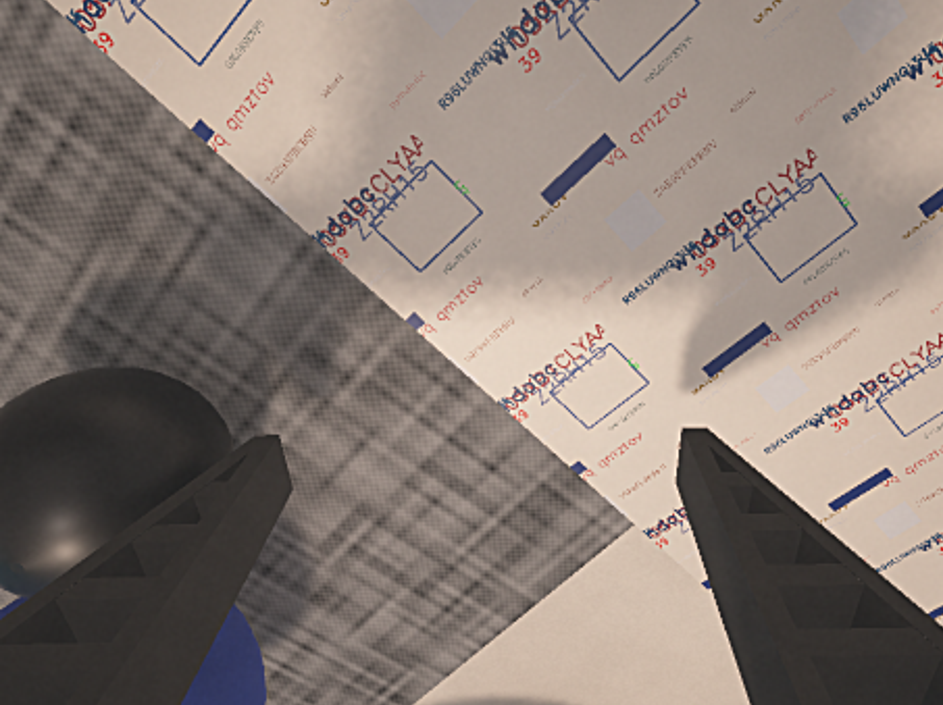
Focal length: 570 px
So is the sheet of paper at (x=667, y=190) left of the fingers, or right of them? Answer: Right.
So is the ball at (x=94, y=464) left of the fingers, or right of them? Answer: Left.
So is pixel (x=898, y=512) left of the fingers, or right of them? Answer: Right.
